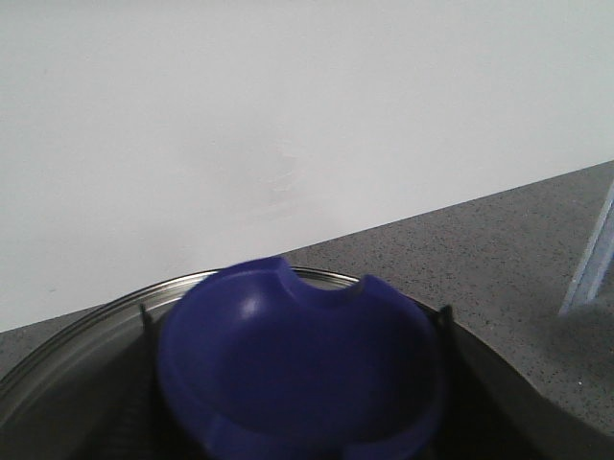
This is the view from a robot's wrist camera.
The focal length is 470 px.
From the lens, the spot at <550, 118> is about 21.1 inches away.
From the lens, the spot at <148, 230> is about 14.9 inches away.
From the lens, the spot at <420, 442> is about 3.2 inches away.
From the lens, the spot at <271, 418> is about 3.6 inches away.
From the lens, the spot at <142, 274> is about 15.7 inches away.
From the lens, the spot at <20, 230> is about 13.1 inches away.
